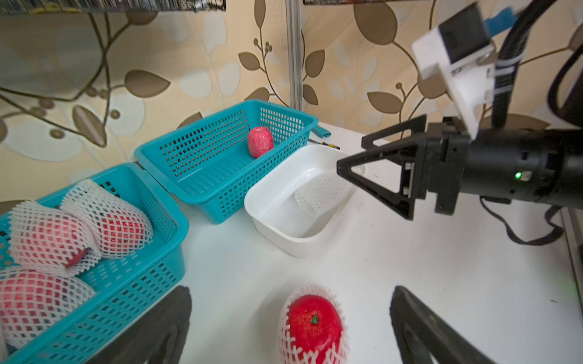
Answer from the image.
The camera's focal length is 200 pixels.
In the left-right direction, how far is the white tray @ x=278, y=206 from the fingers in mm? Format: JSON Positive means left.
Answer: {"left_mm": 26}
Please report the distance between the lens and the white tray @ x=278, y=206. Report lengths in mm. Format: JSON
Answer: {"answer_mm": 429}
